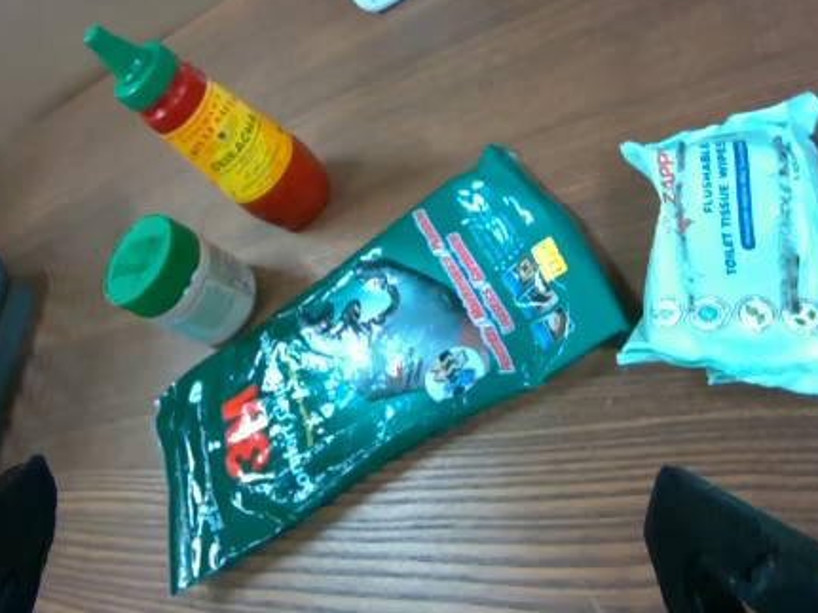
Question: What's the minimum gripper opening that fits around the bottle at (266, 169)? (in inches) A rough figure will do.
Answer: 2 inches.

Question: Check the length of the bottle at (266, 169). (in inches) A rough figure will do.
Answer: 7 inches.

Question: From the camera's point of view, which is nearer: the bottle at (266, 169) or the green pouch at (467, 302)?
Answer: The green pouch.

